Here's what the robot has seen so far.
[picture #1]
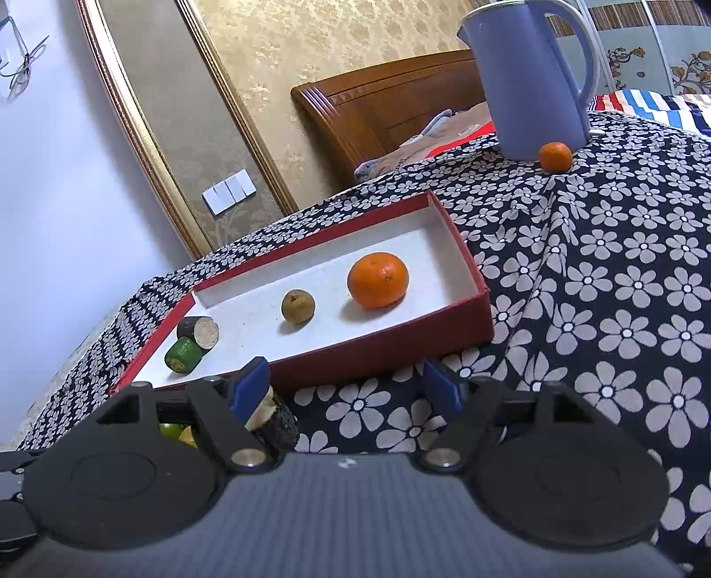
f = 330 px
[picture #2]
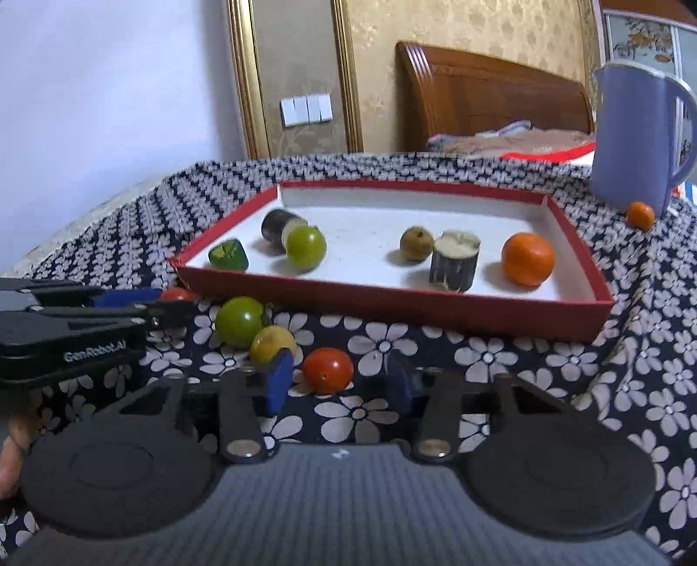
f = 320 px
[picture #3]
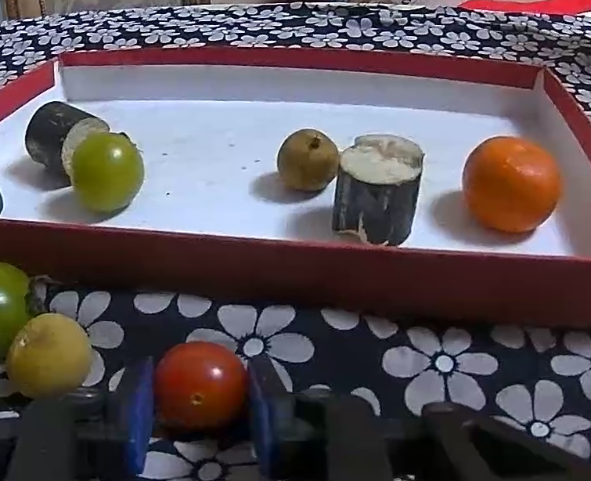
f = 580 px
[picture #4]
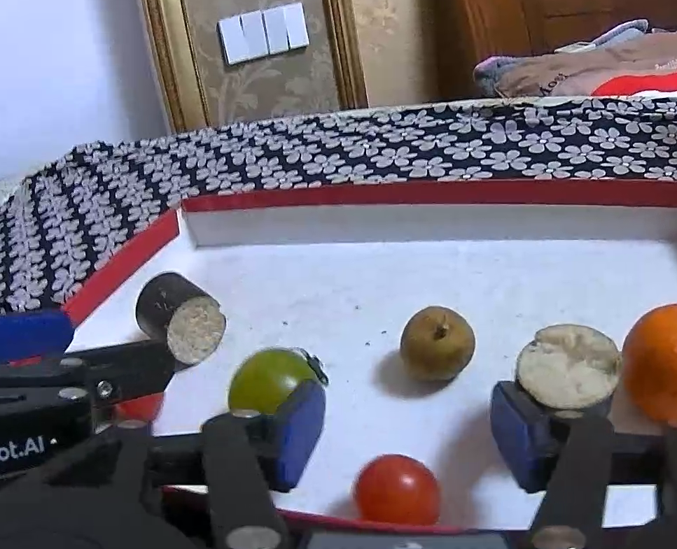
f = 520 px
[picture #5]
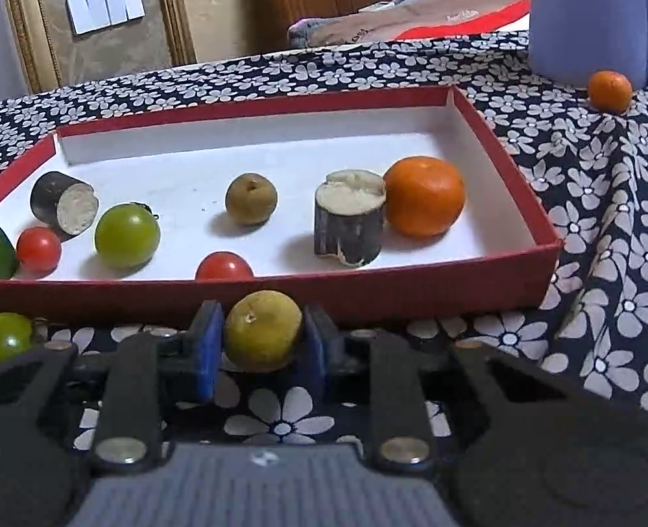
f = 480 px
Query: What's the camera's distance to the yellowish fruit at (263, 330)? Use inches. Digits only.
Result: 5.0
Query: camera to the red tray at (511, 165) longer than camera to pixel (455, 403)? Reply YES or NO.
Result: YES
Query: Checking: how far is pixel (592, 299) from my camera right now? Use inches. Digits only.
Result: 6.5
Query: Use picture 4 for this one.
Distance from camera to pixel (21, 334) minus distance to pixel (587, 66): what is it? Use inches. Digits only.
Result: -30.2
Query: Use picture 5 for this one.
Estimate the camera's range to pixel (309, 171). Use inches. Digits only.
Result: 12.2
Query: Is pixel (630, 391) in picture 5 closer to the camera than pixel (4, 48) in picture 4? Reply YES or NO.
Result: YES
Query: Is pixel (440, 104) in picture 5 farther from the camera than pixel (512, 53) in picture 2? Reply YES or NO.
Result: NO
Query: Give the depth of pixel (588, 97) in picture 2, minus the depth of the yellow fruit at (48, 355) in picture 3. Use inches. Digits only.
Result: 59.4
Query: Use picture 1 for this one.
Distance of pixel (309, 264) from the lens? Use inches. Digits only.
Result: 14.4
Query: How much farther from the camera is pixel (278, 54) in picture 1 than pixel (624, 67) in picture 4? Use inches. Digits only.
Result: 7.0
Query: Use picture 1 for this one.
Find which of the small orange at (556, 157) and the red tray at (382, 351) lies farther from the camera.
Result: small orange
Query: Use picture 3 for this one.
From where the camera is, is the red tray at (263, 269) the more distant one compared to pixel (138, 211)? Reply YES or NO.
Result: NO
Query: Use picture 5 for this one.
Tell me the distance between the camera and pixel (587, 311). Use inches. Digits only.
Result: 6.2
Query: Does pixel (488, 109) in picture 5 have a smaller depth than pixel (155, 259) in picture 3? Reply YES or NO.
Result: NO
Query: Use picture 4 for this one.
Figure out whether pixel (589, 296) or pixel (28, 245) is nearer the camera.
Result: pixel (589, 296)
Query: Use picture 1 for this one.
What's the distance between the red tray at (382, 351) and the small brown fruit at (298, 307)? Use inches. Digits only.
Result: 4.1
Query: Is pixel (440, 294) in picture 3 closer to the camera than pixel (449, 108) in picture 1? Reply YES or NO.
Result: YES
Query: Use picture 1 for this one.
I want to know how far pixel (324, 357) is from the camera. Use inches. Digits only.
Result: 7.1
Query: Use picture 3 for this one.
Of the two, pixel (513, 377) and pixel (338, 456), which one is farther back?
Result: pixel (513, 377)
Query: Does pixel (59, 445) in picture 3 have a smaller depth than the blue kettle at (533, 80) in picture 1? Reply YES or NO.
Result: YES
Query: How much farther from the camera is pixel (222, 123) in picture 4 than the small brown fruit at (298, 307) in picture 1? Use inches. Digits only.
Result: 28.0
